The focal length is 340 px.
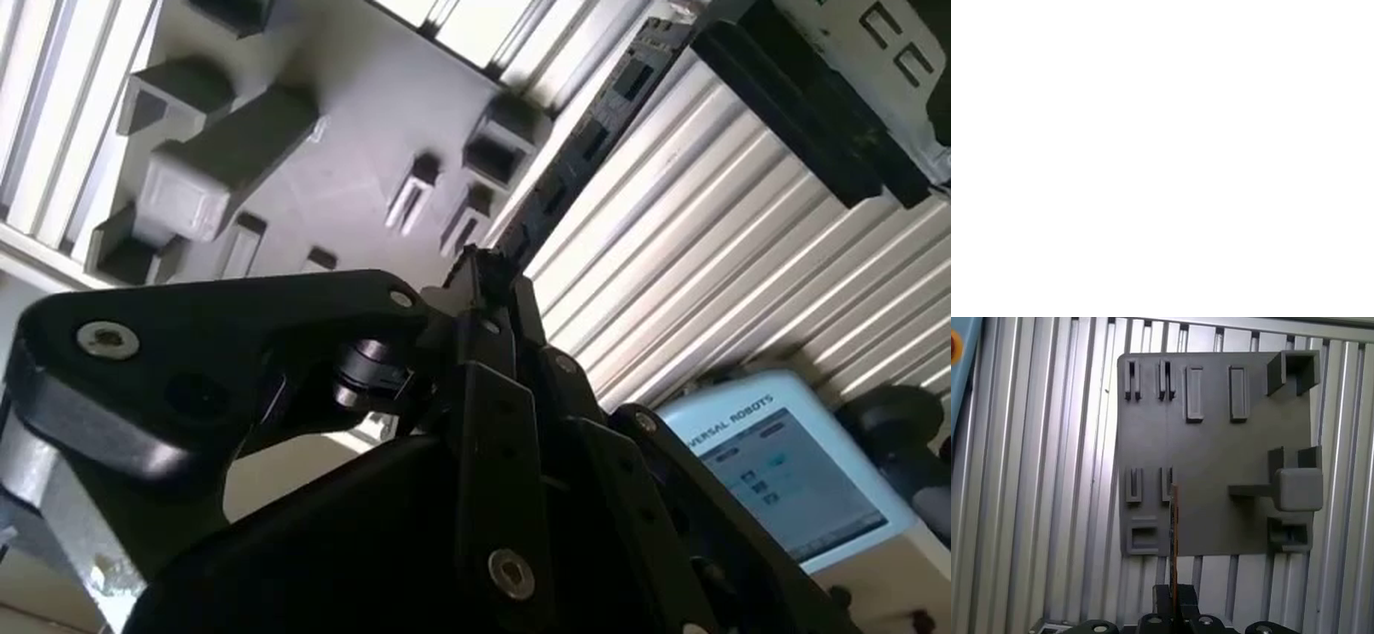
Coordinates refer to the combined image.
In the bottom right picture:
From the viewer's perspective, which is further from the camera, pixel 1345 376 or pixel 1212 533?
pixel 1345 376

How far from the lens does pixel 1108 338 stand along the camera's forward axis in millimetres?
368

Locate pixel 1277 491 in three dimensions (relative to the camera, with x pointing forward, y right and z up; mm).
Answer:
(230, 77, -11)

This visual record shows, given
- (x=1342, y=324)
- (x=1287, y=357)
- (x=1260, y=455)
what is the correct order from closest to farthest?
(x=1287, y=357) < (x=1260, y=455) < (x=1342, y=324)

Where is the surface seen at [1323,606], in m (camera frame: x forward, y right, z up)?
(0.368, 0.176, -0.143)

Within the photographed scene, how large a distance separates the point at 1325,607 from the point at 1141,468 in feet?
0.83

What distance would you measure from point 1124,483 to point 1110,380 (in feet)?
0.37

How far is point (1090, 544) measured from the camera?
1.164 feet

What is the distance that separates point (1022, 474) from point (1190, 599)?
10.78 inches

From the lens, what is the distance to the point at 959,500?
1.133 feet

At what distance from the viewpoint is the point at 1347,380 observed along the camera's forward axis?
38.3 centimetres

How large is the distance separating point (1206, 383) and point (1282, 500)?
181mm

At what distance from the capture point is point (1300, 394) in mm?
366

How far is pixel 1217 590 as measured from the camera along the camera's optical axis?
361 millimetres

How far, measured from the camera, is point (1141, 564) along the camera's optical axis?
357 millimetres

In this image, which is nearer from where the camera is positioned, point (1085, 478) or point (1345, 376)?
point (1085, 478)

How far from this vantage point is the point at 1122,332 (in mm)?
368
